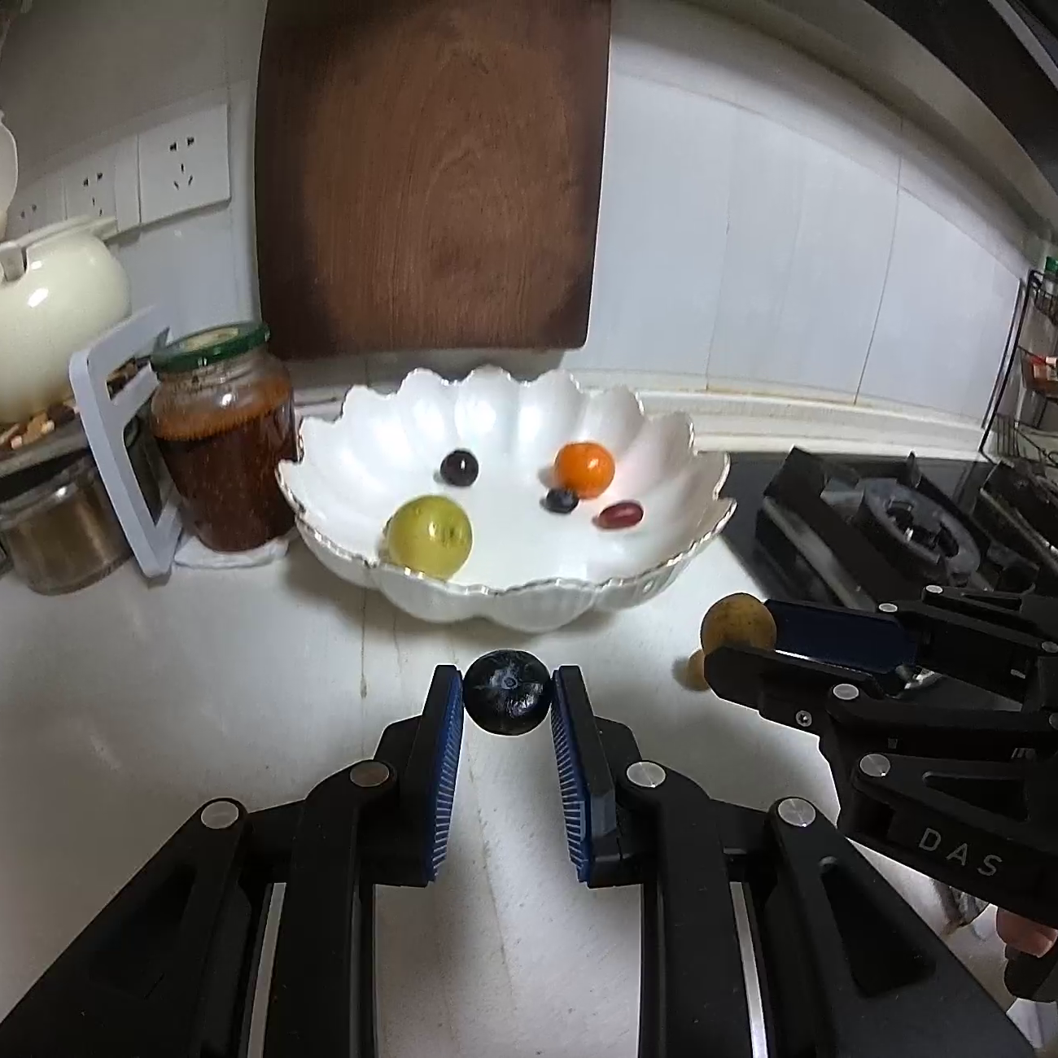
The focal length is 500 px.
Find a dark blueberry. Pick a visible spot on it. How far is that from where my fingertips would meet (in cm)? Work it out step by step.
Where the fingertips would meet: pixel (505, 683), depth ≈ 13.1 cm
Dark blueberry: pixel (509, 694), depth ≈ 11.7 cm
Forward = object depth − fingertip depth = 11.7 − 13.1 = -1.4 cm
Right of the fingertips ≈ 0.1 cm
Down from the fingertips ≈ -0.1 cm
Total distance = √(forward² + right² + down²) = √((-1.4)² + 0.1² + (-0.1)²) = 1.4 cm
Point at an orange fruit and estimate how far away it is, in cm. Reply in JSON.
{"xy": [583, 469], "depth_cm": 35.4}
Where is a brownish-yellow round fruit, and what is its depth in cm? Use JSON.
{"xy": [738, 623], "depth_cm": 14.2}
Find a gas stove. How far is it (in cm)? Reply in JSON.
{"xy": [920, 522], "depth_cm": 29.3}
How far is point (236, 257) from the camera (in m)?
0.32
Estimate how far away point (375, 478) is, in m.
0.36
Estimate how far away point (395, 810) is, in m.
0.07
